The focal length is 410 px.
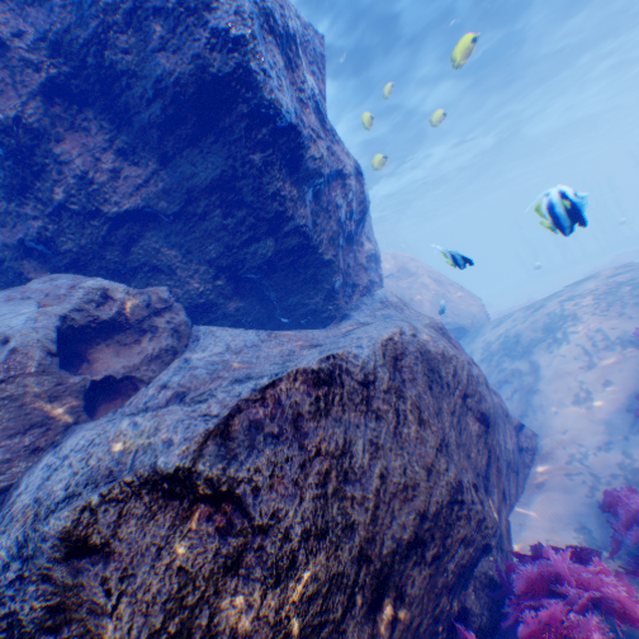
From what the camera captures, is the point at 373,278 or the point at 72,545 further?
the point at 373,278

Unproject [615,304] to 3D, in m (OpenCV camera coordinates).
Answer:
(6.08, -0.33, 8.88)

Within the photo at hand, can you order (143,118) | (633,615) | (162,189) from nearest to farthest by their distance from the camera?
(633,615)
(143,118)
(162,189)

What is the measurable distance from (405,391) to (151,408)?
2.23m

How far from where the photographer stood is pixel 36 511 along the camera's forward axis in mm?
2106

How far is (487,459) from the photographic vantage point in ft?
15.7

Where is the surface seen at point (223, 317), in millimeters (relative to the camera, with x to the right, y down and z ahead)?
(-1573, -42, 6488)

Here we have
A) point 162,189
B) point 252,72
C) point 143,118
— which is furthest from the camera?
point 162,189

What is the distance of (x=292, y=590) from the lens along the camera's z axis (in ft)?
7.05

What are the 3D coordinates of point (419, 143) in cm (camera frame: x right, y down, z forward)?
(650, -1170, 2710)

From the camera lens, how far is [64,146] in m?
4.68

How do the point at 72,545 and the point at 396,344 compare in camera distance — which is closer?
the point at 72,545

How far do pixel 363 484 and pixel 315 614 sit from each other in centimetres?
76

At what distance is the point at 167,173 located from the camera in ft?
17.2

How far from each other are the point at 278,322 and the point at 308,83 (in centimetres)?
384

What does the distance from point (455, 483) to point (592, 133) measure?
58.8 meters

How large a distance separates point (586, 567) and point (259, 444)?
377 centimetres

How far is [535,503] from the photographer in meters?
6.20

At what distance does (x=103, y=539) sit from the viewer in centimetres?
185

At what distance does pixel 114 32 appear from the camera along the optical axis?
438cm

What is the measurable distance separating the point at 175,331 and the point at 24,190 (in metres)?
2.51

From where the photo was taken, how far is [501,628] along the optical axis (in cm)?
382
